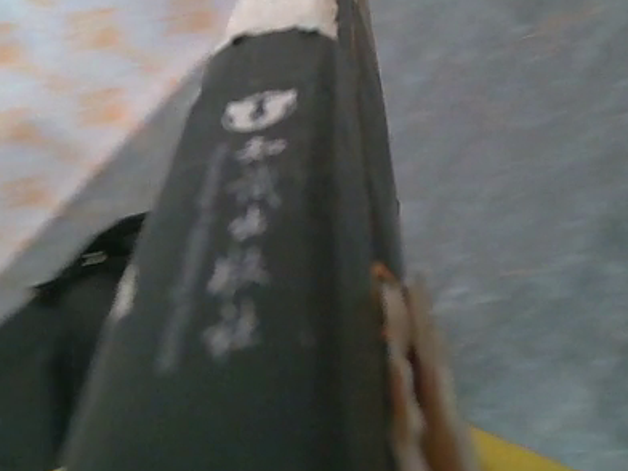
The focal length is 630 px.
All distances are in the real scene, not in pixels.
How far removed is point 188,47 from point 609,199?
443mm

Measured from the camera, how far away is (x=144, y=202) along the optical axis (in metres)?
0.609

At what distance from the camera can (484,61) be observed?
1.362ft

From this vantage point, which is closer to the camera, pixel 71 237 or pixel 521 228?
pixel 521 228

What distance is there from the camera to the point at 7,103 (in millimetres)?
608

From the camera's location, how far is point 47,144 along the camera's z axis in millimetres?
659

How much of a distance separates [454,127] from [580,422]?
195mm

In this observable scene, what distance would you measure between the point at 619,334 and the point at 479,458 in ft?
0.923

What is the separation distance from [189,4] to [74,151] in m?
0.212

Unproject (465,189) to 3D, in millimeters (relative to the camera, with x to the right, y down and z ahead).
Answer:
(95, -29, 395)

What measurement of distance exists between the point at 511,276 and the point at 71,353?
28.8 centimetres

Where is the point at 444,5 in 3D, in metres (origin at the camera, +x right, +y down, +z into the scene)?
(0.097, -0.170, 0.451)

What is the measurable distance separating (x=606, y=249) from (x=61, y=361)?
345 millimetres

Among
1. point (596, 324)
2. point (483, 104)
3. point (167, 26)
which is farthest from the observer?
point (167, 26)

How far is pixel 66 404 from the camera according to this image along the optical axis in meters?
0.411

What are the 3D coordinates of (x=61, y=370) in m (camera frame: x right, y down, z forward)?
(-0.168, 0.089, 0.422)

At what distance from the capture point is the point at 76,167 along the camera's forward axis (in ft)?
2.279

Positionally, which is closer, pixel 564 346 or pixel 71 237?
pixel 564 346

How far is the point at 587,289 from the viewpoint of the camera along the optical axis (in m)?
0.332

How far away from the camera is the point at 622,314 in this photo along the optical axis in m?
0.318

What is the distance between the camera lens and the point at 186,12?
597 mm

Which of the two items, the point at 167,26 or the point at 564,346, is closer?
the point at 564,346

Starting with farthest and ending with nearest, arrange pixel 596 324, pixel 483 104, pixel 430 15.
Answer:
pixel 430 15 → pixel 483 104 → pixel 596 324
